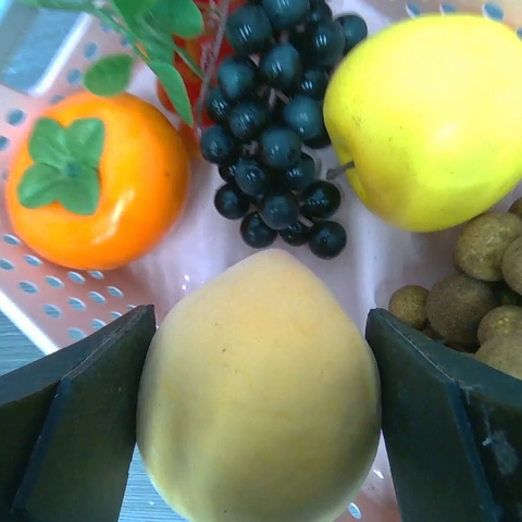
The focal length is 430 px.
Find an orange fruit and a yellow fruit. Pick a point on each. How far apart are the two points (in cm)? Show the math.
Orange fruit: pixel (145, 158), depth: about 17.9 cm
Yellow fruit: pixel (258, 413), depth: about 9.6 cm
Offset across the image: about 9.3 cm
Depth offset = 17.9 - 9.6 = 8.3 cm
Distance = sqrt(offset across the image^2 + depth offset^2) = sqrt(9.3^2 + 8.3^2) = 12.5 cm
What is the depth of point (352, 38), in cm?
18.7
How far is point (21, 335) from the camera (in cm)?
26.5
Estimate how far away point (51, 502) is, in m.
0.079
